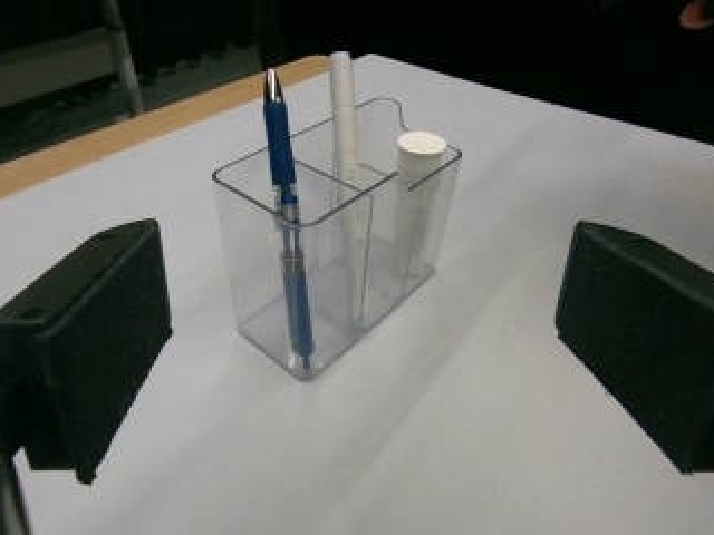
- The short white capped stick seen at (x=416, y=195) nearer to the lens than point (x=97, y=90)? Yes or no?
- Yes
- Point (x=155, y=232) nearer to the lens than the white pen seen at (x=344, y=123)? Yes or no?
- Yes
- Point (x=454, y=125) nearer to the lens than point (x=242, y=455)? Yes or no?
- No
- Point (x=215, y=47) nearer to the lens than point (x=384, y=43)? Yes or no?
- No
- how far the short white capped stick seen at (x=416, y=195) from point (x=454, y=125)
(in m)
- About 0.275 m
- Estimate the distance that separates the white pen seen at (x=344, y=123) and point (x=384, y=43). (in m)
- About 0.871 m
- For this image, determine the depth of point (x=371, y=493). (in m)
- About 0.213 m
